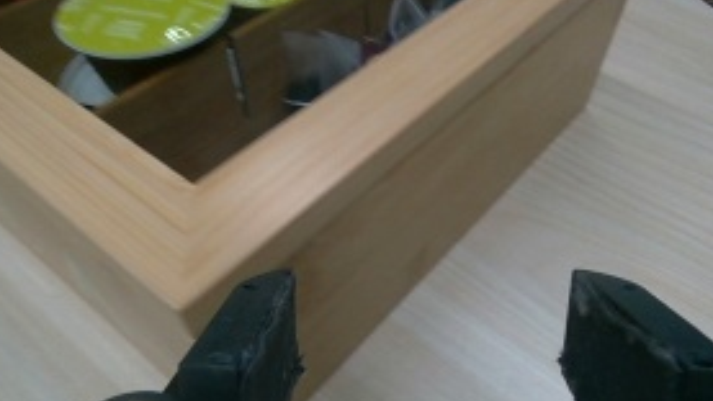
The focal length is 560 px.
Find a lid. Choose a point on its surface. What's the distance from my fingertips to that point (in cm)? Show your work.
Where the fingertips would meet: at (426, 304), depth ~ 11.2 cm
Lid: at (140, 14), depth ~ 17.3 cm
Ahead = object depth - fingertip depth = 17.3 - 11.2 = 6.1 cm
Right of the fingertips ~ -8.4 cm
Down from the fingertips ~ -8.7 cm
Straight-line distance = sqrt(ahead**2 + right**2 + down**2) = sqrt(6.1**2 + (-8.4)**2 + (-8.7)**2) = 13.5 cm
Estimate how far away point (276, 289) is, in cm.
9.0
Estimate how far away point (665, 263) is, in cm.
22.5
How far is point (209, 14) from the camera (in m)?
0.175
